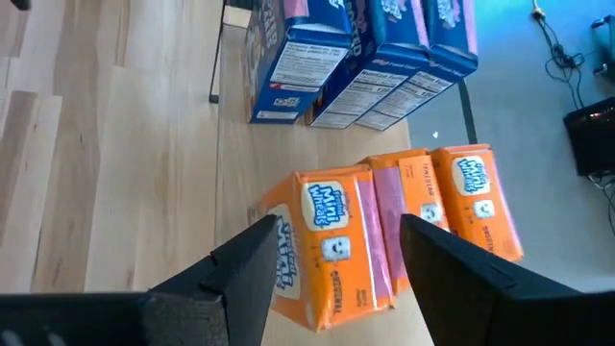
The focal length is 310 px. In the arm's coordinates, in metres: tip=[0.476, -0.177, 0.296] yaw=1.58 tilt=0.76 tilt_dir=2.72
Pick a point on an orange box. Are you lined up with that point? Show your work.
Orange box: at (332, 288)
Going straight down, the gripper lands at: (310, 236)
Offset right in the image: about 0.010 m
Offset up in the image: about -0.022 m
Image right, in the arm's axes = (cos(yaw), sin(yaw)) = (cos(1.58), sin(1.58)) = (-0.009, 1.000)
Image up, in the arm's axes = (-sin(yaw), cos(yaw)) = (-1.000, -0.009)
Move = offset right * image right + offset up * image up = 0.010 * (-0.009, 1.000) + (-0.022) * (-1.000, -0.009) = (0.022, 0.010) m
New position = tip + move = (0.476, -0.177) + (0.022, 0.010) = (0.498, -0.167) m
Length of the move = sqrt(0.022^2 + 0.010^2) = 0.024 m
Lined up (within 0.02 m)? 0.024 >= 0.02, so no
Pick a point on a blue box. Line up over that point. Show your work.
Blue box: at (452, 39)
Going straight down, the gripper lands at: (310, 236)
Offset right in the image: about 0.099 m
Offset up in the image: about 0.134 m
Image right, in the arm's axes = (cos(yaw), sin(yaw)) = (cos(1.58), sin(1.58)) = (-0.009, 1.000)
Image up, in the arm's axes = (-sin(yaw), cos(yaw)) = (-1.000, -0.009)
Move = offset right * image right + offset up * image up = 0.099 * (-0.009, 1.000) + 0.134 * (-1.000, -0.009) = (-0.135, 0.098) m
New position = tip + move = (0.476, -0.177) + (-0.135, 0.098) = (0.341, -0.079) m
Length of the move = sqrt((-0.135)^2 + 0.098^2) = 0.167 m
Already lined up (within 0.02 m)? 0.167 >= 0.02, so no
